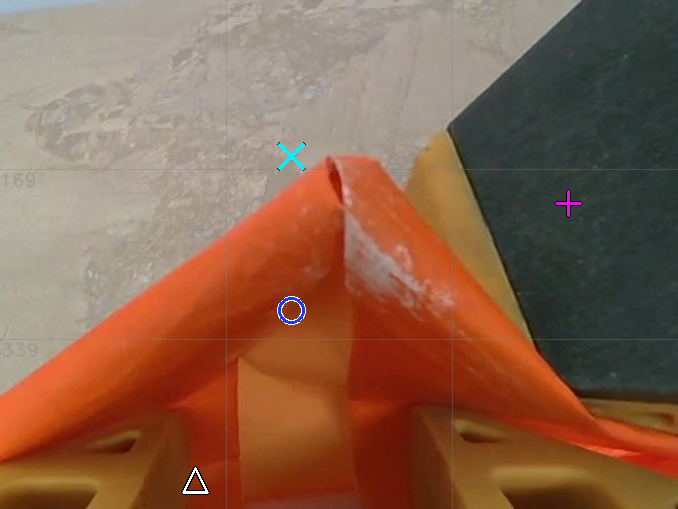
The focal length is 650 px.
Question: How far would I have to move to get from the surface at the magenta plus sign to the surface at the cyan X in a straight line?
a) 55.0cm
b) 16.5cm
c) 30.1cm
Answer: c) 30.1cm

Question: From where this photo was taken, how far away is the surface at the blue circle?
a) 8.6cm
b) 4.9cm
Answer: a) 8.6cm

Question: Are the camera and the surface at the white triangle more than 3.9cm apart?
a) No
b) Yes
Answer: b) Yes

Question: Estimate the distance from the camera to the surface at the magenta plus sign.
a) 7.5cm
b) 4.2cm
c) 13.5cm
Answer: a) 7.5cm

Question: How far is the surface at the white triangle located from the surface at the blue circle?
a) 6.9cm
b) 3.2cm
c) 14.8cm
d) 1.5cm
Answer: b) 3.2cm

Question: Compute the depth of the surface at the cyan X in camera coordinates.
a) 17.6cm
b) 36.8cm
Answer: b) 36.8cm

